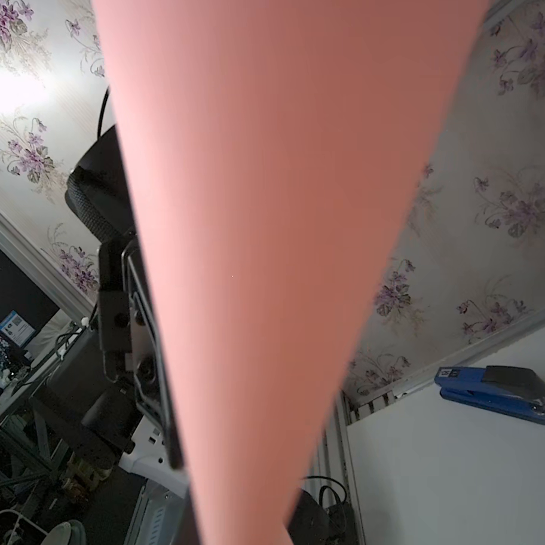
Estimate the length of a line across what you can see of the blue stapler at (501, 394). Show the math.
True size ≈ 6.4 cm
Opposite edges: (497, 412), (509, 366)
Apparent size = √((509 − 497)² + (412 − 366)²) = 48 px
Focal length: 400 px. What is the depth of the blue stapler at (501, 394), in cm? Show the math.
Depth = focal length × true size / apparent size = 400 × 6.4 / 48 = 53.3 cm
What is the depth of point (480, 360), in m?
0.626
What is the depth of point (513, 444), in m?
0.498
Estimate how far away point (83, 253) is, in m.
0.762
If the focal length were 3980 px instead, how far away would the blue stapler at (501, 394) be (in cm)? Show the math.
Depth = focal length × true size / apparent size = 3980 × 6.4 / 48 = 530.7 cm
